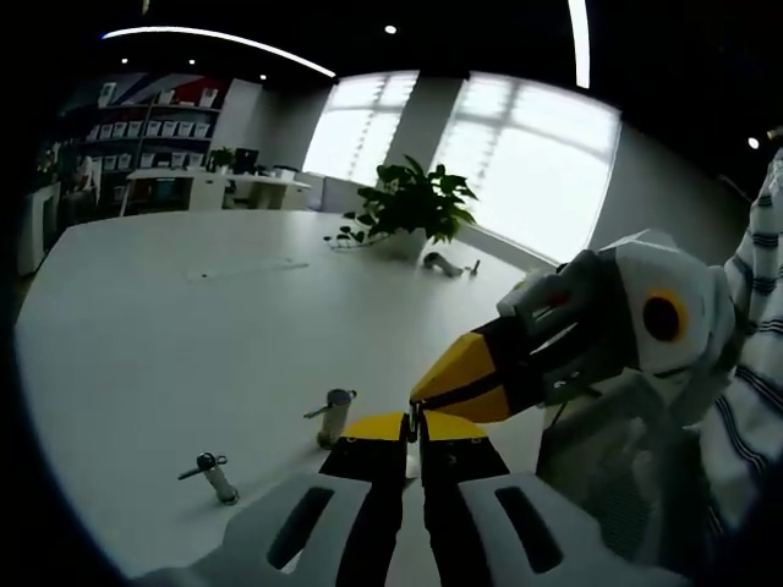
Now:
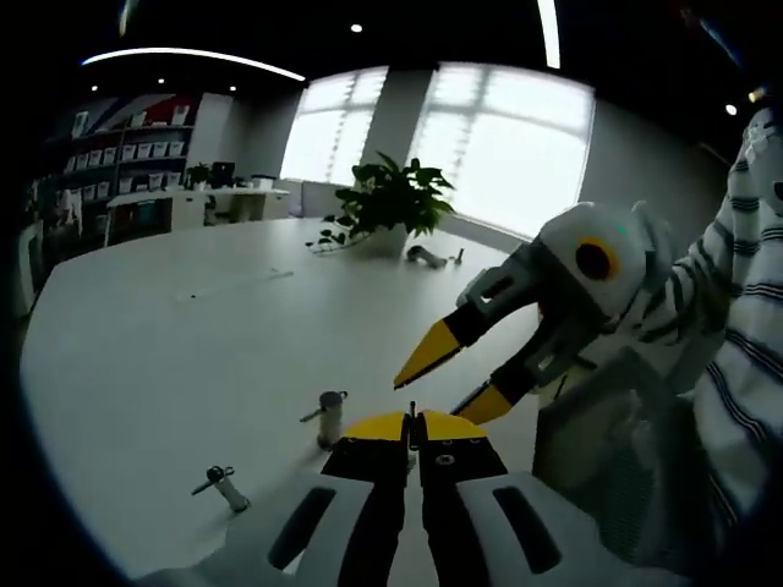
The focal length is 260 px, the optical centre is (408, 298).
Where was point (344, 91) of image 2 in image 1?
[373, 91]
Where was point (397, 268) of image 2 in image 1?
[412, 272]
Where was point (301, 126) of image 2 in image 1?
[328, 122]
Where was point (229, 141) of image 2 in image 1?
[255, 129]
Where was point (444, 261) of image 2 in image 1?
[460, 270]
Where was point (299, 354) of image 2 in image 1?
[307, 347]
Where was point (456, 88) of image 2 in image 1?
[485, 100]
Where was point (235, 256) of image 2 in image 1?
[251, 242]
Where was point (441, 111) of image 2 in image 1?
[468, 121]
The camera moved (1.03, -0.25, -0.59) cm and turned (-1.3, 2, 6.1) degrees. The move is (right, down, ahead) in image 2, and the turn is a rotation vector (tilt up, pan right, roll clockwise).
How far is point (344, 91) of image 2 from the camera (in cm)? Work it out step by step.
Match in image 1: (373, 91)
Lens distortion: too large to triangulate
Estimated depth: about 274.5 cm
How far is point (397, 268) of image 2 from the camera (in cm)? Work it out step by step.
Match in image 1: (412, 272)
Lens distortion: small
Corrected for the turn = (412, 272) rotated by (1.3, -2, -6.1) degrees = (400, 266)
Disparity in x = 400 - 397 = 3 px, too small to triangulate
Estimated depth: about 79.3 cm
